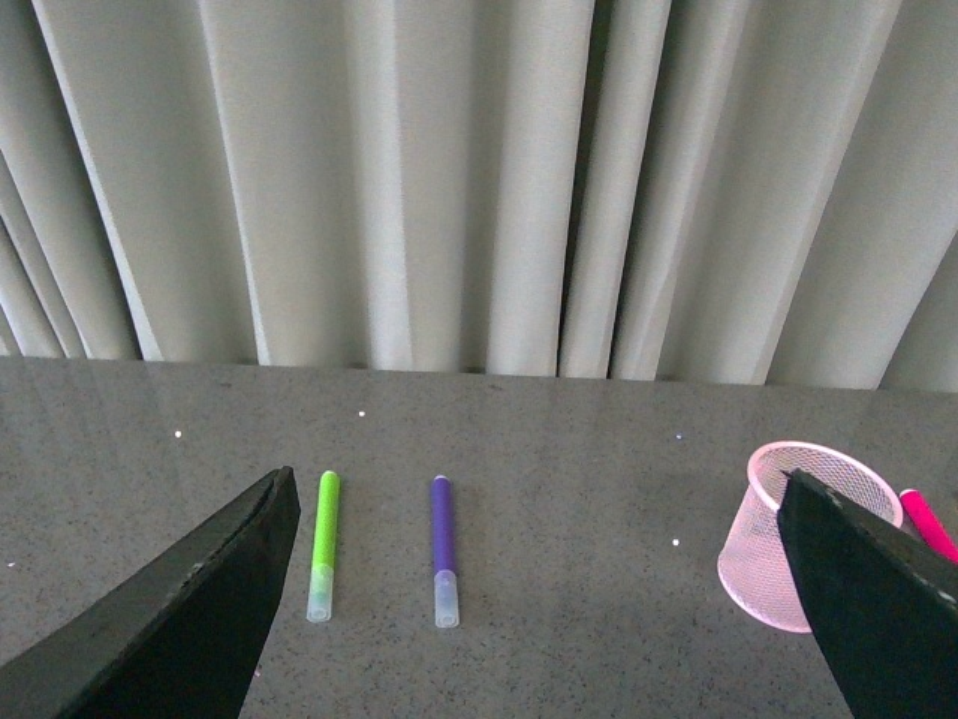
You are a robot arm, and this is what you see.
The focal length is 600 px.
Relative to the gripper, where exactly is the purple pen: left/right, above/below, ahead/behind (inches)? A rough figure will do.
Answer: left: 1 inch, then down: 10 inches, then forward: 9 inches
